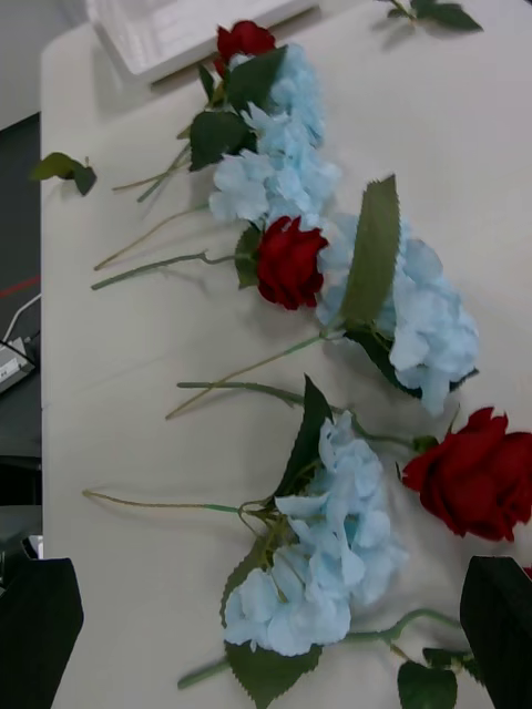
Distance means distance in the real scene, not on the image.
The straight-line distance between the spot at [345, 94] and the spot at [215, 462] is 50.6 cm.
Along the camera's viewing axis, the blue flower located at [320, 543] is 27.5 cm out.
Comparing the spot at [310, 555] with the spot at [345, 94], the nearer to the camera is the spot at [310, 555].
The estimated depth of the spot at [387, 581] from the camera is 28.1 cm.
